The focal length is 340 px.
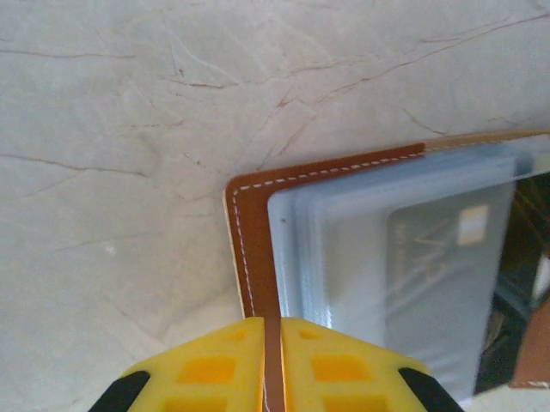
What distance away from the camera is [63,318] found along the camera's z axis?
9.4 centimetres

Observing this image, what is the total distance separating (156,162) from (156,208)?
0.012 metres

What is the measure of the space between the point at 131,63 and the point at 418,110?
0.075 metres

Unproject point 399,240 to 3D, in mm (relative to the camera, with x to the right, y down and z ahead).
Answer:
(34, 9, 89)

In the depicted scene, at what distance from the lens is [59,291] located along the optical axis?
0.297 ft

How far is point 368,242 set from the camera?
8.8cm

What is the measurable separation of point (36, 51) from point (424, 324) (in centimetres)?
12.1

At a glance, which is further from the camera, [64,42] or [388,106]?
[388,106]

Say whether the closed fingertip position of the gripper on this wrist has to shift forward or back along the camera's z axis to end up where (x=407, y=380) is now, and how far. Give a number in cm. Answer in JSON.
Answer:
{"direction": "back", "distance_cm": 3.3}

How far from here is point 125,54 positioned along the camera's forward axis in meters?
0.073

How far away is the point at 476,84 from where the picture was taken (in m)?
0.094

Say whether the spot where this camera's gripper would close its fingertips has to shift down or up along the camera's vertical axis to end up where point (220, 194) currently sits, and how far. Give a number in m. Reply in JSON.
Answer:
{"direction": "up", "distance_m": 0.039}

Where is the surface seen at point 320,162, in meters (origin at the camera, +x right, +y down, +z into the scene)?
(0.014, -0.012, 0.092)

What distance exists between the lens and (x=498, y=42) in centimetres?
9.1

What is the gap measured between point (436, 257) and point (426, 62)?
5.3cm

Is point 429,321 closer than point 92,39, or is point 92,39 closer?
point 92,39

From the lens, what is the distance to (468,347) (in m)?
0.110

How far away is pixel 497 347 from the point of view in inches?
4.48

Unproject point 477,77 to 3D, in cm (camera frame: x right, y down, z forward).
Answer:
(5.8, -3.6, 9.3)

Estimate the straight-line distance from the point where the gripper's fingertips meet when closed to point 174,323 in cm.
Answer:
3.2

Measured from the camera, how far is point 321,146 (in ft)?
0.299

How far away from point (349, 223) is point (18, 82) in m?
0.081

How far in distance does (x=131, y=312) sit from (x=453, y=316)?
0.097 meters

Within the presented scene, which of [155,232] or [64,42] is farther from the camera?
[155,232]

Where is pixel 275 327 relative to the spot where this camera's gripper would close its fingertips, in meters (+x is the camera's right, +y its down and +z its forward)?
(0.001, 0.002, 0.010)
